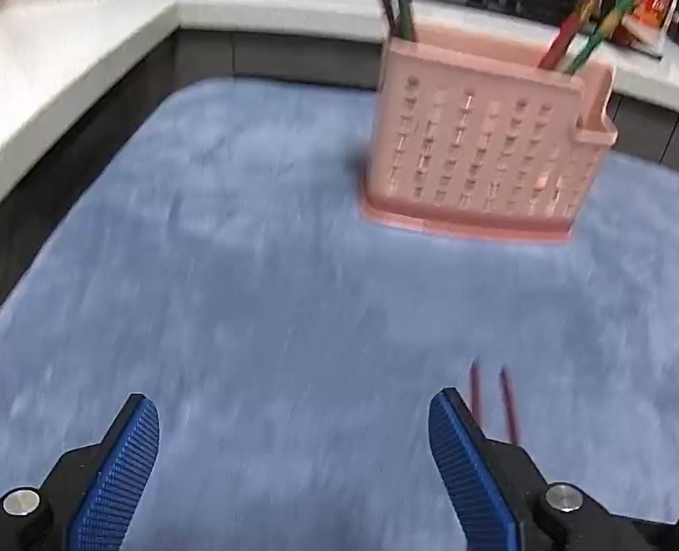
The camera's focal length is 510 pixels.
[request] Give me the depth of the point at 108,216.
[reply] Around 15 inches.
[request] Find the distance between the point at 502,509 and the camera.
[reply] Roughly 3 inches from the viewpoint.
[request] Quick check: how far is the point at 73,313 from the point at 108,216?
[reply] About 4 inches, straight-line.
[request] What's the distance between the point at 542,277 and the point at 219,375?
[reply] Somewhere around 10 inches.
